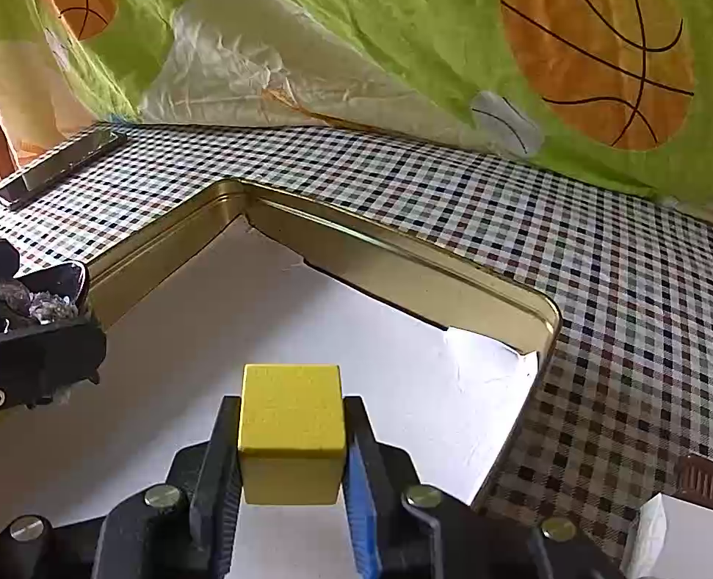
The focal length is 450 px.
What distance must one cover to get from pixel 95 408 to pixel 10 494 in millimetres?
62

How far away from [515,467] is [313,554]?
90mm

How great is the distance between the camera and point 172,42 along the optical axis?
37.5 centimetres

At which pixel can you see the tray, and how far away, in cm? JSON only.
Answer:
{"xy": [165, 257], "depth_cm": 23.3}

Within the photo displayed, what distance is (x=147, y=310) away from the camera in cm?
22.5

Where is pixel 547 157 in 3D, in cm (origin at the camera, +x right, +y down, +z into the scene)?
(16.2, -10.8, 34.3)

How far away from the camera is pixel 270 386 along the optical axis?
0.353 ft

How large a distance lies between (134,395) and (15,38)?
0.575 m

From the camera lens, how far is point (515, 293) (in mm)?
179

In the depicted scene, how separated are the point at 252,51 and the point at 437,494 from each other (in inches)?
15.87

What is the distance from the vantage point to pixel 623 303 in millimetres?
245

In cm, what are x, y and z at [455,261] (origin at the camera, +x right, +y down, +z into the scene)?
(4.3, -1.2, 19.4)

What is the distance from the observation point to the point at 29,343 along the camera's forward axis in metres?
0.089

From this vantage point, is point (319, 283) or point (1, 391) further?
point (319, 283)

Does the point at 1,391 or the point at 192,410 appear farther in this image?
the point at 192,410

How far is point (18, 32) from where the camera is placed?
40.8cm

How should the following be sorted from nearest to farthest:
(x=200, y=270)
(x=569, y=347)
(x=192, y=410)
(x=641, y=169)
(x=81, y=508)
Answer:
(x=81, y=508) → (x=192, y=410) → (x=569, y=347) → (x=200, y=270) → (x=641, y=169)

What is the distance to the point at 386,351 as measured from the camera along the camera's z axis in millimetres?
214
